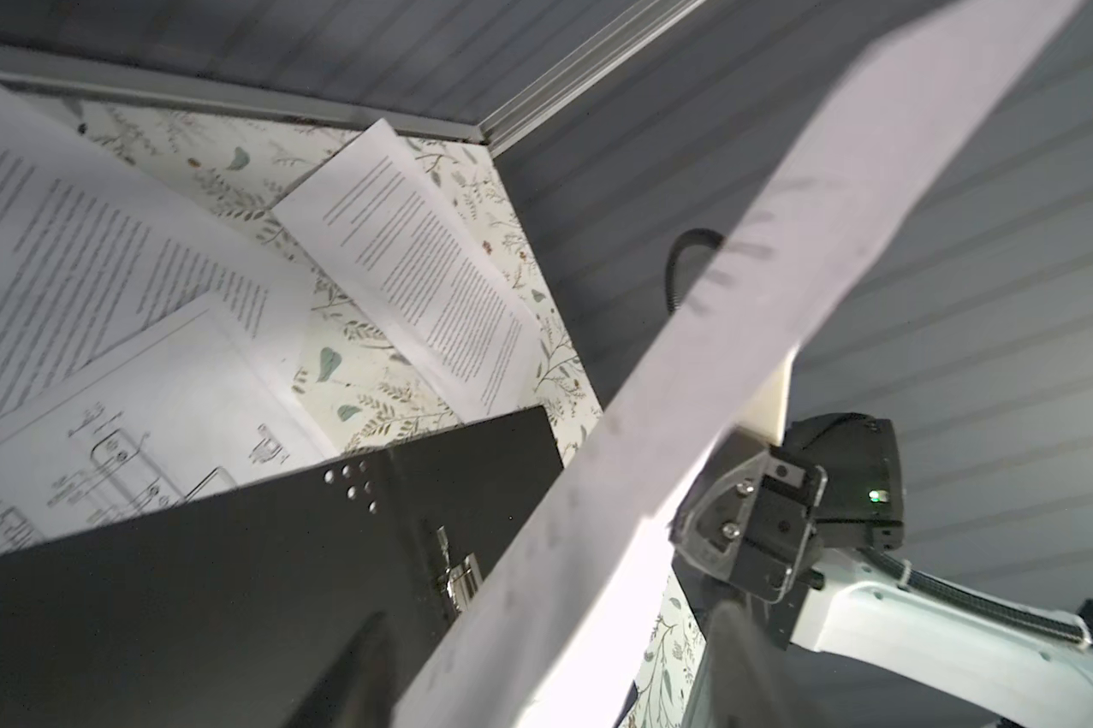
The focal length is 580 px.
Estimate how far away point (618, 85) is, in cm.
76.7
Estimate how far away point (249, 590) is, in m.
0.345
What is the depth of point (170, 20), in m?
0.412
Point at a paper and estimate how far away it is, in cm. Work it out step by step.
Pixel: (371, 219)
Endpoints: (325, 163), (526, 384)
Size in pixels = √((526 - 325)² + (384 - 163)²) = 299 px
True size ≈ 30.0 cm
Depth = focal length · true size / size in pixels = 580 · 30.0 / 299 = 58.2 cm
